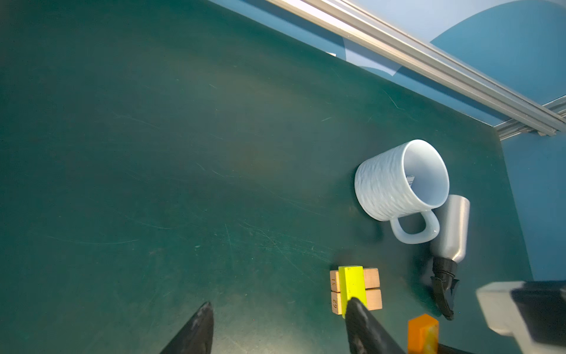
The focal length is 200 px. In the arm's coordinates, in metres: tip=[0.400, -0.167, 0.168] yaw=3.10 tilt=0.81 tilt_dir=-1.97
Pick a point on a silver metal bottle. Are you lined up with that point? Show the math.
Silver metal bottle: at (453, 227)
Going straight down, the gripper lands at: (231, 278)
Error right in the image ~ 0.355 m
Error up in the image ~ 0.066 m
Image right, in the arm's axes = (cos(yaw), sin(yaw)) = (cos(3.10), sin(3.10)) = (-0.999, 0.042)
Image up, in the arm's axes = (-sin(yaw), cos(yaw)) = (-0.042, -0.999)
Move = error right * image right + error up * image up = 0.355 * (-0.999, 0.042) + 0.066 * (-0.042, -0.999) = (-0.357, -0.051) m
Goal = tip + move = (0.400, -0.167) + (-0.357, -0.051) = (0.043, -0.218) m
Distance to move = sqrt((-0.357)**2 + (-0.051)**2) = 0.361 m
Lined up (within 0.02 m)? 0.361 >= 0.02, so no
